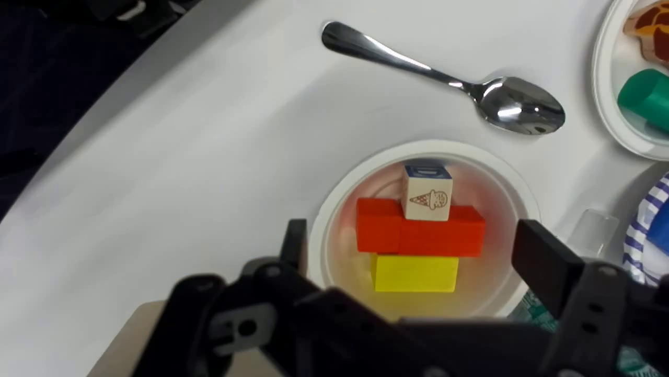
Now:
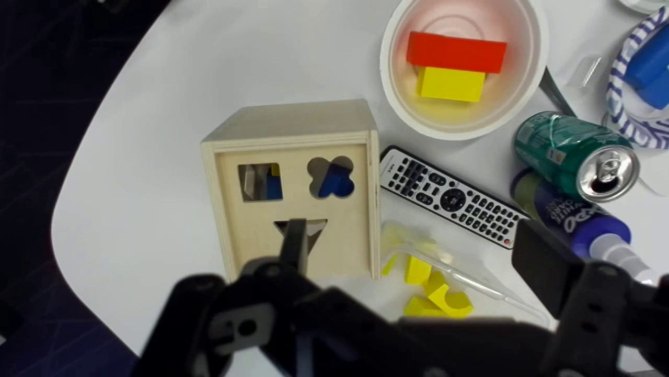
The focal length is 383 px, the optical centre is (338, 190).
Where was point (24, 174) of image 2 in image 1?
out of view
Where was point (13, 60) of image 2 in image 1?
out of view
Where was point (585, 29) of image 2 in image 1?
[583, 179]
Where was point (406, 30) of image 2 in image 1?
[347, 208]
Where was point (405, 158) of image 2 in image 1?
hidden
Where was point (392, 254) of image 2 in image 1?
out of view
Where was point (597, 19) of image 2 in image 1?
[598, 166]
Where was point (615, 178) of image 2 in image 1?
out of view
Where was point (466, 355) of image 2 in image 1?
on the gripper
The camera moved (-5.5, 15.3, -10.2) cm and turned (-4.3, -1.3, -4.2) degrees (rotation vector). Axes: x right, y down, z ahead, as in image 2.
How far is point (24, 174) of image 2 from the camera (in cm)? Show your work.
Same point in image 1: out of view, so can't triangulate
Depth ~ 127.5 cm
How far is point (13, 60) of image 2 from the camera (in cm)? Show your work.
Same point in image 1: out of view, so can't triangulate
Depth ~ 113.9 cm
